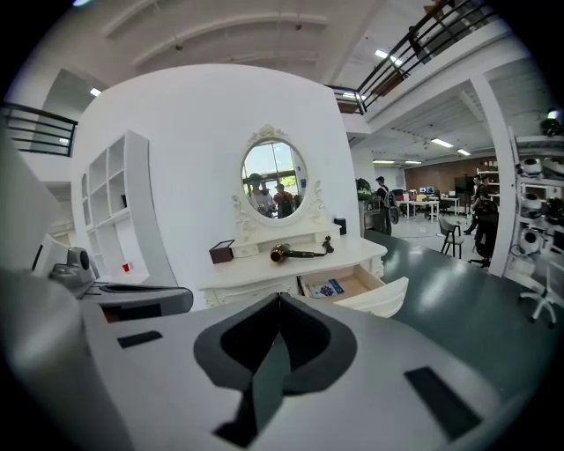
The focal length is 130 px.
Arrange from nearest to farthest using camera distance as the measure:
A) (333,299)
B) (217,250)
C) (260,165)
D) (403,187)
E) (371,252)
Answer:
1. (333,299)
2. (371,252)
3. (217,250)
4. (260,165)
5. (403,187)

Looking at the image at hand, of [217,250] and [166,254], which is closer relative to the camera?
[217,250]

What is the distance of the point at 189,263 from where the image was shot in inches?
38.33

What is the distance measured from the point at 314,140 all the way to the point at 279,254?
0.85 metres

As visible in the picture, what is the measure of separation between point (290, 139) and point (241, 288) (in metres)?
0.94

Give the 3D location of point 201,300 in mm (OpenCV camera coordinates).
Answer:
(-743, 674, 1042)

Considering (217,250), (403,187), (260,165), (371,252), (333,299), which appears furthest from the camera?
(403,187)

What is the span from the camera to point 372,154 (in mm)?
3465

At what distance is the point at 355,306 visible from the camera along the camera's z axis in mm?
350

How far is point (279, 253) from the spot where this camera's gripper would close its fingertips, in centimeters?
49.8

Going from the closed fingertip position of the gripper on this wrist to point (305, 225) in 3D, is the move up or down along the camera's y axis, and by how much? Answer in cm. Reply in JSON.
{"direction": "up", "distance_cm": 7.7}

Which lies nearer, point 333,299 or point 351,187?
point 333,299

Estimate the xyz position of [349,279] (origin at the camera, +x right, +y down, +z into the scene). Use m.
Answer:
(0.350, 0.264, 0.618)

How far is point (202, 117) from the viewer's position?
765 millimetres

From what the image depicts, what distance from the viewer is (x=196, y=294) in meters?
1.03

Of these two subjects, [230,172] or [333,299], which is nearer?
[333,299]

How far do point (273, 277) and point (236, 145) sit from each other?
88.2 cm

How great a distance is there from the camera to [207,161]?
0.83 meters

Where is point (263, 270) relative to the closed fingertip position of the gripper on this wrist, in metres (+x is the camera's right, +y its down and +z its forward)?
(-0.080, 0.149, 0.508)

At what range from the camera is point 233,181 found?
85.0 centimetres

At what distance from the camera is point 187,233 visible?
92.8cm

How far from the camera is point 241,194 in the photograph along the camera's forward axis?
865mm

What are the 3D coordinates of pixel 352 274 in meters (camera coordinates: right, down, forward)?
(0.382, 0.249, 0.650)

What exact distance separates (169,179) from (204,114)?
1.886 feet

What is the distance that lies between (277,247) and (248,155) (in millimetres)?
677

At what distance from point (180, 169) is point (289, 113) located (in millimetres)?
928

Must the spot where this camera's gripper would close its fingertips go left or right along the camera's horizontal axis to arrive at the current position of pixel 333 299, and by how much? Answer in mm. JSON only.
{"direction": "right", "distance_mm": 231}
